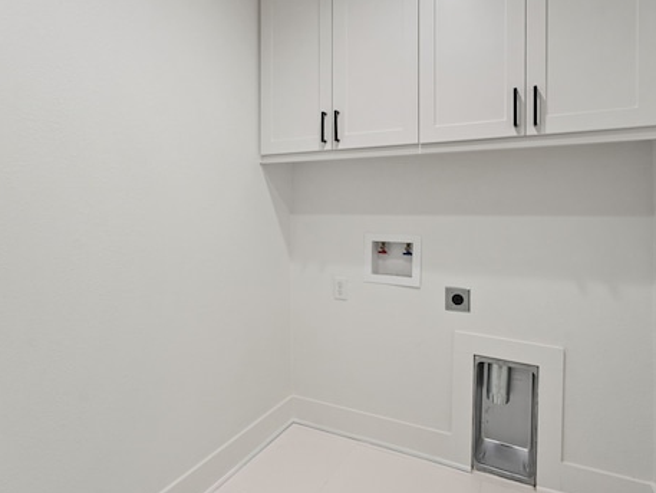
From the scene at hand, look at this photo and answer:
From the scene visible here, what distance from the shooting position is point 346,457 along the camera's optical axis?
2.09 m

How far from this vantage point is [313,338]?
2.37 m

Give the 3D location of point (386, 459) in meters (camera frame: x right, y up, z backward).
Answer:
(0.29, -1.06, -2.08)

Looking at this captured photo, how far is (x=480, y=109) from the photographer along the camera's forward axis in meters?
1.62

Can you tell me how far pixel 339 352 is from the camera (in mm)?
2307

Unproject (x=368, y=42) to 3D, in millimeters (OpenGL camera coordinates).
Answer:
(180, 923, -1794)

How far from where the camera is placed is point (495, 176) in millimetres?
1911

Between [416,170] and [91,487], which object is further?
[416,170]

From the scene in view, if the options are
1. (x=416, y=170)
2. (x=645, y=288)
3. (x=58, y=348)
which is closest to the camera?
(x=58, y=348)

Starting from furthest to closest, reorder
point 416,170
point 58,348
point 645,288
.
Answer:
point 416,170, point 645,288, point 58,348

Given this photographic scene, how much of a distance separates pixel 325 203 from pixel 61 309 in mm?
1417

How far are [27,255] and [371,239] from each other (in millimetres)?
1524

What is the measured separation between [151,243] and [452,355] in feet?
4.87

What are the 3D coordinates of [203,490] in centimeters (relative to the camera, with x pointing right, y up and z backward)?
(-54, -105, -178)

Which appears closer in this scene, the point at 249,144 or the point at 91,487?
the point at 91,487

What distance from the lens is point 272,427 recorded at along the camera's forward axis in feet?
7.37

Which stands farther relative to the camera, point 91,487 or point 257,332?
point 257,332

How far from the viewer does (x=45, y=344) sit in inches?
46.8

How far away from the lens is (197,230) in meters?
1.72

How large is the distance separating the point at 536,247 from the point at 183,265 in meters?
1.55

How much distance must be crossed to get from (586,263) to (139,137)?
6.20ft

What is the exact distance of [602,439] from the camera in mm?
1784

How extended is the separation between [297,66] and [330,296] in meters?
1.23
